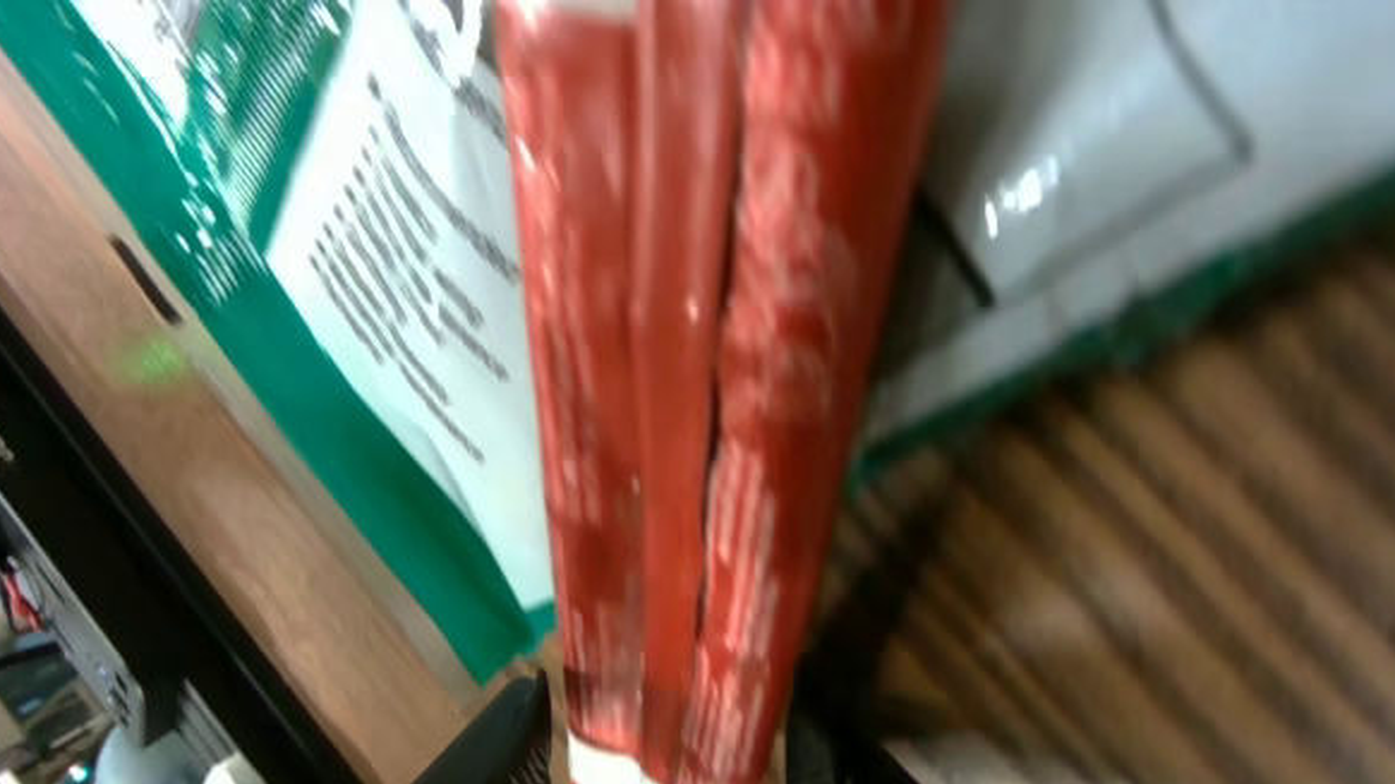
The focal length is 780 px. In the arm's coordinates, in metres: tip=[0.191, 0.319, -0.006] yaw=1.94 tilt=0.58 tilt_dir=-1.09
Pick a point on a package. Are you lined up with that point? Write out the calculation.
Package: at (708, 288)
Going straight down, the gripper lands at: (668, 714)
Offset right in the picture ~ 0.011 m
Offset up in the picture ~ 0.059 m
Picture right, in the arm's axes = (cos(yaw), sin(yaw)) = (cos(1.94), sin(1.94)) = (-0.361, 0.933)
Picture up, in the arm's axes = (-sin(yaw), cos(yaw)) = (-0.933, -0.361)
Move = offset right * picture right + offset up * picture up = 0.011 * (-0.361, 0.933) + 0.059 * (-0.933, -0.361) = (-0.059, -0.011) m
Goal = tip + move = (0.191, 0.319) + (-0.059, -0.011) = (0.132, 0.308) m
Distance to move = sqrt((-0.059)**2 + (-0.011)**2) = 0.060 m
Lined up (within 0.02 m)? 0.060 >= 0.02, so no
